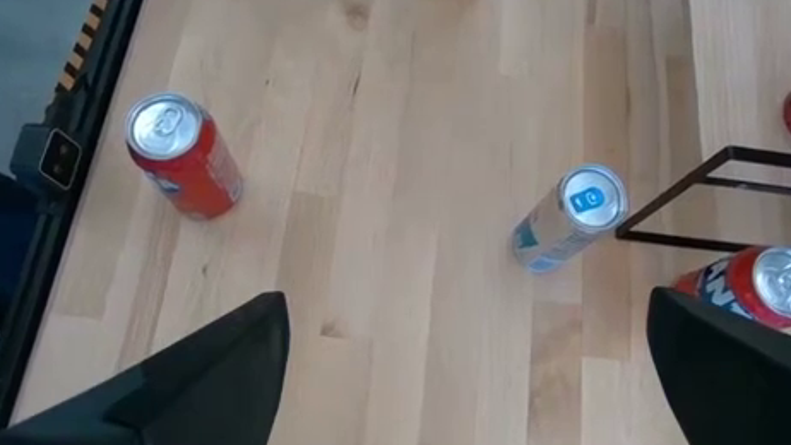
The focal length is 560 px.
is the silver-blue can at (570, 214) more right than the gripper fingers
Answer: yep
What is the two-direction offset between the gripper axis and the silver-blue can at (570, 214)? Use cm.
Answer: right 10.0, down 7.5
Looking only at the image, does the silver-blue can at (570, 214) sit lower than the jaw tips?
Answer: nope
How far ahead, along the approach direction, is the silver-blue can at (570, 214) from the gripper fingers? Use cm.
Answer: 28.6
